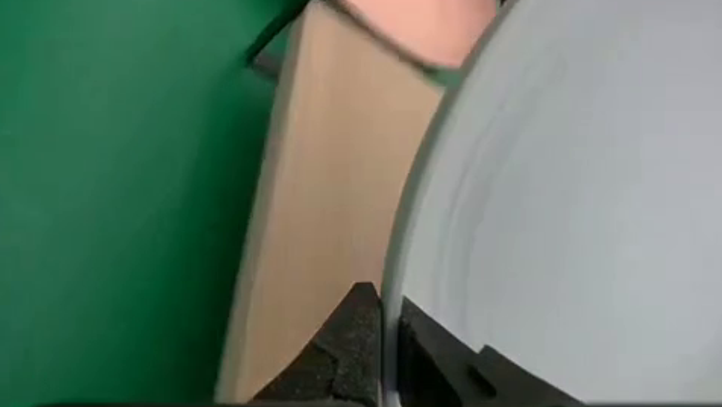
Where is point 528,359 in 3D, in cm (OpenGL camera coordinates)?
(4.3, -4.1, -12.9)

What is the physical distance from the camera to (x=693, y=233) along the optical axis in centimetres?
14.5

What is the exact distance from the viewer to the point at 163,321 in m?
0.168

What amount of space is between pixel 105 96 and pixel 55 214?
50mm

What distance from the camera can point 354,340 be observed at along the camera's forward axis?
75 mm

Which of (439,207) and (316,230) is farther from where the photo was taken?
(316,230)

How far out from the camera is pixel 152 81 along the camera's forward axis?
19.3 cm

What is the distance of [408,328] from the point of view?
0.270 feet

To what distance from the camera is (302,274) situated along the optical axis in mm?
161

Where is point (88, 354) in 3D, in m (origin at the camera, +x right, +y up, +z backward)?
(-0.087, -0.048, -0.149)

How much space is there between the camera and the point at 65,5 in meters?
0.178

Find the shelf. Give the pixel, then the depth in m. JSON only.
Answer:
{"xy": [313, 230], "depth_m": 0.169}

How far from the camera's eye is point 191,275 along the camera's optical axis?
18.1 centimetres

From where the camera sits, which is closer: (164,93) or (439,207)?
(439,207)

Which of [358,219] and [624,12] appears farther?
[358,219]

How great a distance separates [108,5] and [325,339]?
179 mm

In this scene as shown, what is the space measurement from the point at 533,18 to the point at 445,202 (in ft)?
0.147
